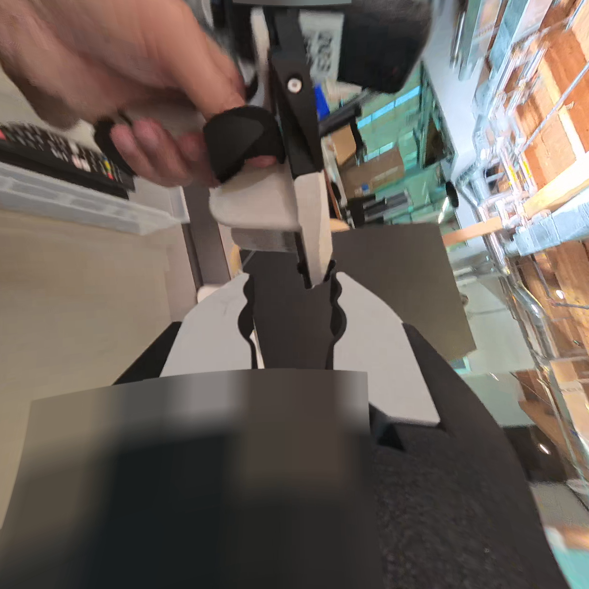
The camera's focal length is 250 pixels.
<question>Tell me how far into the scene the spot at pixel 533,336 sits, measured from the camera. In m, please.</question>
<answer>4.540 metres from the camera.</answer>
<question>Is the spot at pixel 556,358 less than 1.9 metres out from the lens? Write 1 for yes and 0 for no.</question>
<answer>0</answer>
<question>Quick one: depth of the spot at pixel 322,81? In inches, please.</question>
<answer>Roughly 6.9 inches.</answer>
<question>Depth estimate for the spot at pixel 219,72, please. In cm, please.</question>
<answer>About 11.5 centimetres from the camera.</answer>
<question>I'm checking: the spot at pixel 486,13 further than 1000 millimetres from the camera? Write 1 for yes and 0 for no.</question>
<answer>1</answer>
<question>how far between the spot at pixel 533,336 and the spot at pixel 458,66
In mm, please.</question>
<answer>Just about 4954 millimetres.</answer>
